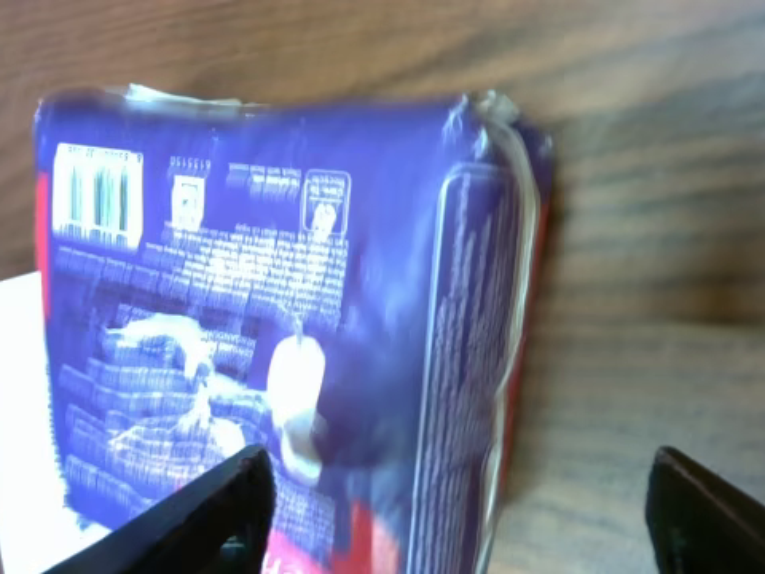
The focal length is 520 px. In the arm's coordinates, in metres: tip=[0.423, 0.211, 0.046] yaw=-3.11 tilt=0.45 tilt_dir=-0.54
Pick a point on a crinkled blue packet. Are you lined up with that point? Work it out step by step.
Crinkled blue packet: at (287, 249)
Where the gripper would land: (488, 433)
Error right in the image ~ -0.038 m
Error up in the image ~ 0.039 m
Image right, in the arm's axes = (cos(yaw), sin(yaw)) = (cos(-3.11), sin(-3.11)) = (-1.000, -0.032)
Image up, in the arm's axes = (-sin(yaw), cos(yaw)) = (0.032, -1.000)
Move = error right * image right + error up * image up = -0.038 * (-1.000, -0.032) + 0.039 * (0.032, -1.000) = (0.039, -0.038) m
Target = tip + move = (0.423, 0.211) + (0.039, -0.038) = (0.462, 0.173) m
Distance to move = sqrt(0.039**2 + (-0.038)**2) = 0.054 m
Lined up (within 0.02 m)? 0.054 >= 0.02, so no
